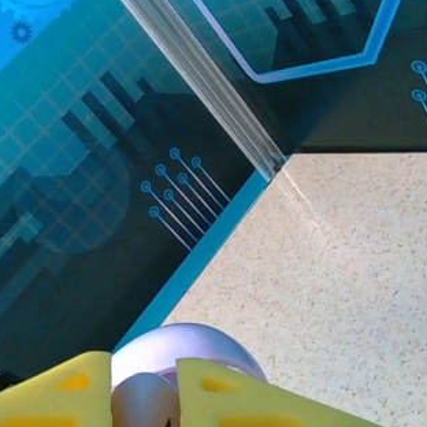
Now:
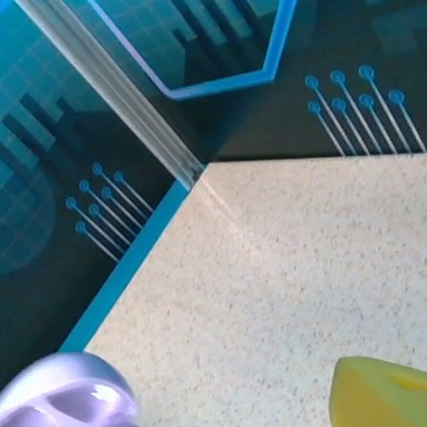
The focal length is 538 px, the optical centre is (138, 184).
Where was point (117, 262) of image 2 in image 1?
[189, 250]
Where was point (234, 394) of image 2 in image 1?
[314, 399]
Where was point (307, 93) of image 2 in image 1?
[412, 80]
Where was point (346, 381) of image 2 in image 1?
on the gripper
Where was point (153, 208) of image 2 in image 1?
[230, 198]
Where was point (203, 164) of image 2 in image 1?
[285, 155]
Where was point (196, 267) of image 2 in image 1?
[275, 261]
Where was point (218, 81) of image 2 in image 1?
[311, 64]
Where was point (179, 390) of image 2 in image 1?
hidden
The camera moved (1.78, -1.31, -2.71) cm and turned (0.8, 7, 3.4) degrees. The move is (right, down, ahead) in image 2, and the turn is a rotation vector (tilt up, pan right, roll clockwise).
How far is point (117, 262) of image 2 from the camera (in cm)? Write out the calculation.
Same point in image 1: (189, 250)
Lens distortion: small
With the camera's turn undone = (189, 250) rotated by (-0.8, -7, -3.4) degrees = (127, 256)
Parallax in x = 127 - 117 = 10 px
Pixels from centre = 127 - 138 = -11 px
Depth = (focal length · move right - pixels from centre · move ahead) / parallax = (538 · 1.78 - (-11) · (-2.71)) / 10 = (957.64 - 29.81) / 10 = 927.83 / 10 = 92.8 cm
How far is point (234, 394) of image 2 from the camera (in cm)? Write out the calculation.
Same point in image 1: (314, 399)
Lens distortion: small
With the camera's turn undone = (314, 399) rotated by (-0.8, -7, -3.4) degrees = (257, 392)
Parallax in x = 257 - 234 = 23 px
Pixels from centre = 257 - 138 = 119 px
Depth = (focal length · move right - pixels from centre · move ahead) / parallax = (538 · 1.78 - 119 · (-2.71)) / 23 = (957.64 - (-322.49)) / 23 = 1280.13 / 23 = 55.7 cm
